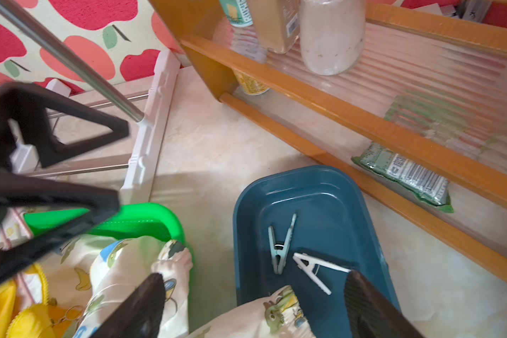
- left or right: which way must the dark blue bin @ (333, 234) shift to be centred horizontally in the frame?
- Left
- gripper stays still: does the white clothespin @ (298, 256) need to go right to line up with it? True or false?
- False
